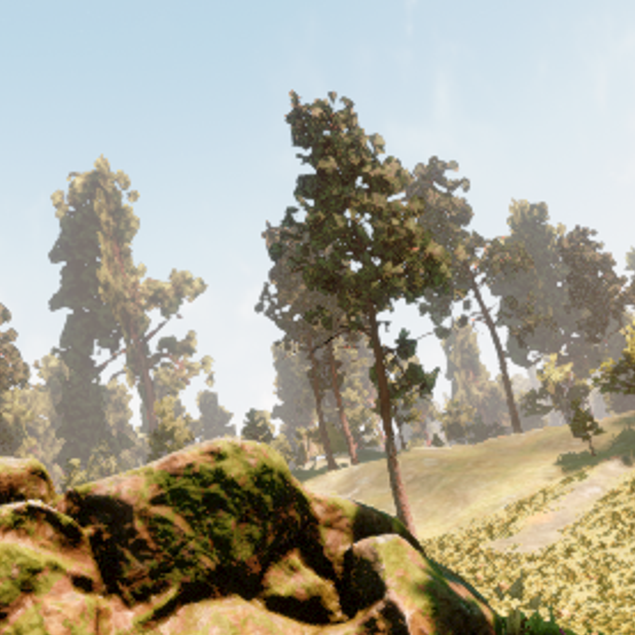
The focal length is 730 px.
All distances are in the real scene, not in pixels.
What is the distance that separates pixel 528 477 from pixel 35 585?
133 feet

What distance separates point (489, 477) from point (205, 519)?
41.9 m

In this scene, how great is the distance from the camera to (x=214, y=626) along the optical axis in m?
5.52

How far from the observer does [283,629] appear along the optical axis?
19.4ft

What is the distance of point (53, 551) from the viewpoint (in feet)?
17.2

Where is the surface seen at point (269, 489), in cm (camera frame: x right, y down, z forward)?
(-38, 147, 616)

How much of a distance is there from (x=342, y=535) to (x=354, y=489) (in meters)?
46.3

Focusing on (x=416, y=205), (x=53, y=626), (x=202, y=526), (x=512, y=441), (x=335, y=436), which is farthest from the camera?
(x=335, y=436)

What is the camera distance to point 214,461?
5903 mm

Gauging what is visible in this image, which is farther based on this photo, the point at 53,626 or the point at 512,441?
the point at 512,441

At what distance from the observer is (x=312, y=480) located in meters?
62.7

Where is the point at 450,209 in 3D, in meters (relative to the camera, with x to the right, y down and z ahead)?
(14.57, -11.25, 78.41)

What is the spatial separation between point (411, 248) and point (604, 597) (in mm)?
18062

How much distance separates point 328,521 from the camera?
693 centimetres

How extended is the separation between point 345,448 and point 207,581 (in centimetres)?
7373

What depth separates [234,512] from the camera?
234 inches

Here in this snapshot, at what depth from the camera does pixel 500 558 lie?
1164 inches

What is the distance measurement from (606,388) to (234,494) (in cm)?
3956

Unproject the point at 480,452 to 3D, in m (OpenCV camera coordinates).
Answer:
(12.43, 10.32, 53.70)

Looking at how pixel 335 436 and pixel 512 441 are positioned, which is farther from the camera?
pixel 335 436

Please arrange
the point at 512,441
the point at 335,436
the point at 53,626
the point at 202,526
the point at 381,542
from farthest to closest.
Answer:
the point at 335,436
the point at 512,441
the point at 381,542
the point at 202,526
the point at 53,626

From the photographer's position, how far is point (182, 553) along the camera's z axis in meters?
5.67

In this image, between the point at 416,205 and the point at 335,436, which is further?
the point at 335,436
